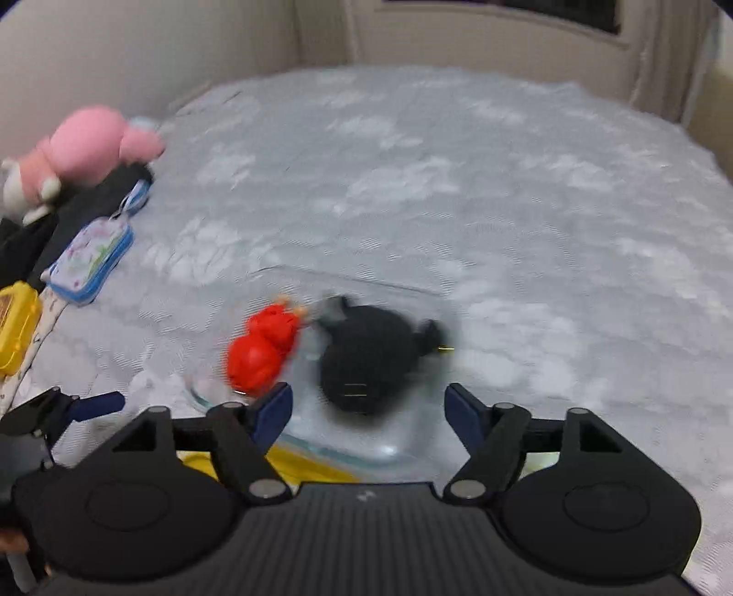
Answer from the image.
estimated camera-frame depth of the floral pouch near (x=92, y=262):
15.0 inches
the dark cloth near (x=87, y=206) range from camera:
18.7 inches
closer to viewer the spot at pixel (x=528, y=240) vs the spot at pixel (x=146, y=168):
the spot at pixel (x=528, y=240)
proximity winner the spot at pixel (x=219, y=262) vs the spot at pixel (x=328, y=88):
the spot at pixel (x=219, y=262)
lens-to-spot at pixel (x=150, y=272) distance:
15.6 inches
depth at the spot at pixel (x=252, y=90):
37.8 inches
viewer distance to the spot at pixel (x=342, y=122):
24.9 inches
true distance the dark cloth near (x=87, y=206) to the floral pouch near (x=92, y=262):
8.3 inches
